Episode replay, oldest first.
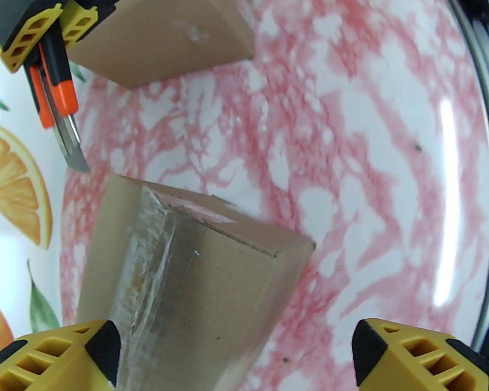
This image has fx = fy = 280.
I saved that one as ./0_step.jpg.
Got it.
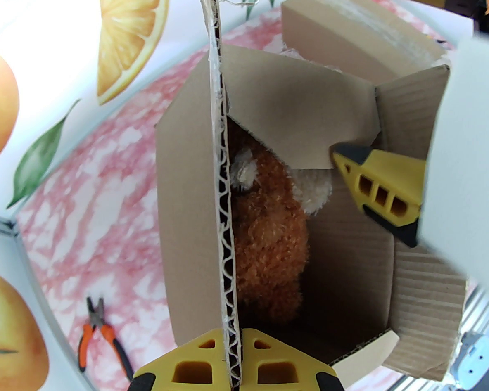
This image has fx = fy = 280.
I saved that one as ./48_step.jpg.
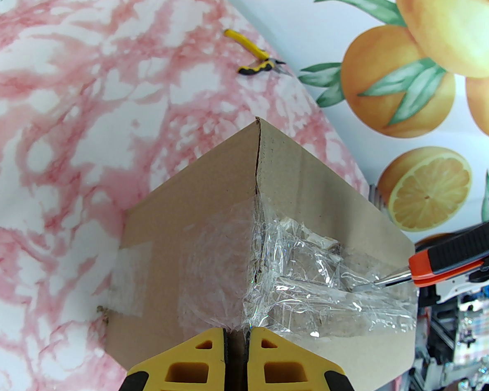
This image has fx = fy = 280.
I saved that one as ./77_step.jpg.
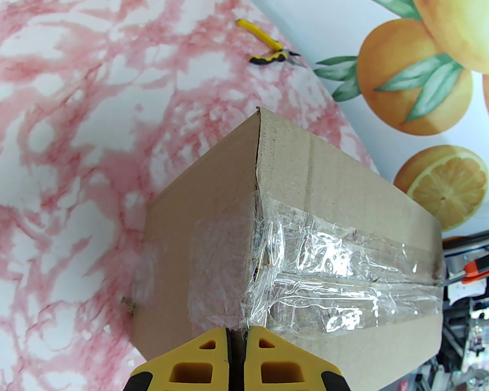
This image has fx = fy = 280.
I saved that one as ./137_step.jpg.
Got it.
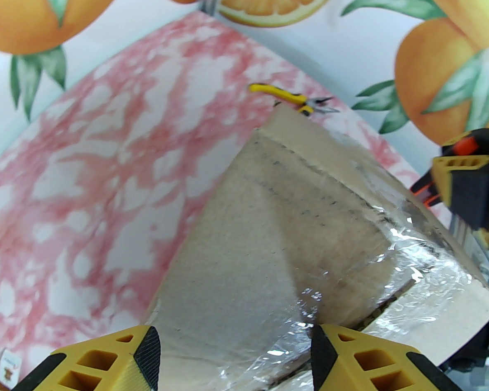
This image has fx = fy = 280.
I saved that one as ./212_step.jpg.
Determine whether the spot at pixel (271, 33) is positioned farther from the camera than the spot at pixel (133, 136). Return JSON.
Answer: {"estimate": true}
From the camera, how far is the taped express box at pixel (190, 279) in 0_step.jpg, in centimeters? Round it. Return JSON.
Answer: {"estimate_cm": 15}
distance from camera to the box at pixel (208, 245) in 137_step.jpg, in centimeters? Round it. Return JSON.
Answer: {"estimate_cm": 11}
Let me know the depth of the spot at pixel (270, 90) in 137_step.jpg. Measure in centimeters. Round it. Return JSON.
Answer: {"estimate_cm": 40}
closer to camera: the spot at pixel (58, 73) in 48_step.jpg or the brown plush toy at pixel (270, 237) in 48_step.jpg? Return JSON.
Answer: {"estimate": "brown plush toy at pixel (270, 237) in 48_step.jpg"}
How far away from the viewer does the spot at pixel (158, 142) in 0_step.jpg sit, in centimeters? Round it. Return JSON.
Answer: {"estimate_cm": 38}
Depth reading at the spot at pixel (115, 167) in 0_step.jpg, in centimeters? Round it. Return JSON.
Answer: {"estimate_cm": 42}
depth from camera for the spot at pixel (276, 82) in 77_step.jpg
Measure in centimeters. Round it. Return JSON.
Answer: {"estimate_cm": 47}
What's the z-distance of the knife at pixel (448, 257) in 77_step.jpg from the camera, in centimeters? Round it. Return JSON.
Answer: {"estimate_cm": 10}
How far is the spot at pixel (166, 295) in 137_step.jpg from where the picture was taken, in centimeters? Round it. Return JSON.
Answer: {"estimate_cm": 14}
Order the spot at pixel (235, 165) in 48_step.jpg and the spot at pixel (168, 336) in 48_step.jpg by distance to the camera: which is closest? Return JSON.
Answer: {"estimate": "spot at pixel (235, 165) in 48_step.jpg"}
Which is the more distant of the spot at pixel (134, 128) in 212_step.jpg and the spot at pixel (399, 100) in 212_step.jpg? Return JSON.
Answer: {"estimate": "spot at pixel (399, 100) in 212_step.jpg"}
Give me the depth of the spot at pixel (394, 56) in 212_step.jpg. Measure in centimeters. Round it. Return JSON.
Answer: {"estimate_cm": 38}
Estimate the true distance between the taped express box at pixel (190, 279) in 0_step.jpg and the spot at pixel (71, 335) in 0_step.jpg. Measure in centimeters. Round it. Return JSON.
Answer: {"estimate_cm": 9}
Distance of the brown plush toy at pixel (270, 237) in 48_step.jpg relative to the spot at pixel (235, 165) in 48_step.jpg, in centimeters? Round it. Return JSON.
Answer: {"estimate_cm": 6}
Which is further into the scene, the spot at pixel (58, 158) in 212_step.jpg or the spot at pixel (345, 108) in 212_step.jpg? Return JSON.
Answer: {"estimate": "spot at pixel (345, 108) in 212_step.jpg"}
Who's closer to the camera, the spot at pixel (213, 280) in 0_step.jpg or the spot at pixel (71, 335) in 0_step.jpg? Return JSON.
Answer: {"estimate": "spot at pixel (71, 335) in 0_step.jpg"}
